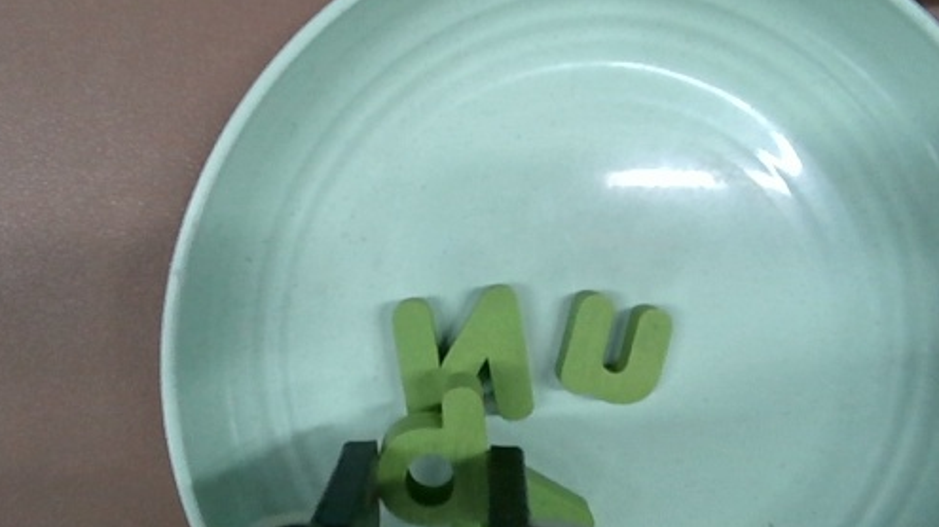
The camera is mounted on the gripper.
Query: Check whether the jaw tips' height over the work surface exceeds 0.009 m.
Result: Yep
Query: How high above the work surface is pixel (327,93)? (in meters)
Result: Approximately 0.018 m
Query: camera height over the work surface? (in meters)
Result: Approximately 0.181 m
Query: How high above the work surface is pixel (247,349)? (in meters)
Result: Approximately 0.015 m
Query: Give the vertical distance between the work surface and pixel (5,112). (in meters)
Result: Approximately 0.000 m
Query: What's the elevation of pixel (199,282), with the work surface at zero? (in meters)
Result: Approximately 0.025 m
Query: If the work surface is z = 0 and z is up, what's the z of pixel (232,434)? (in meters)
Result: Approximately 0.019 m
